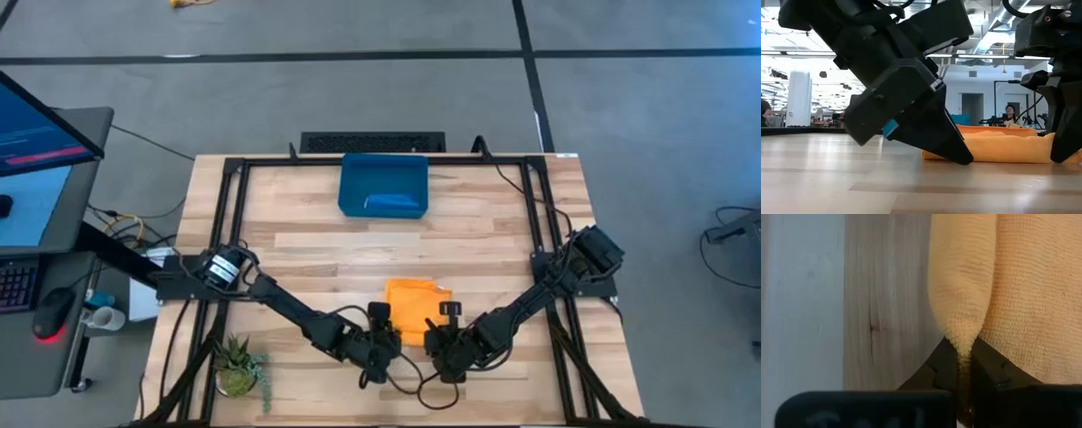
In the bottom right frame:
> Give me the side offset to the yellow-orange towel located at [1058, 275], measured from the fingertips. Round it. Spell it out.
Right by five centimetres
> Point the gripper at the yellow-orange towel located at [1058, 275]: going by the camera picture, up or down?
Up
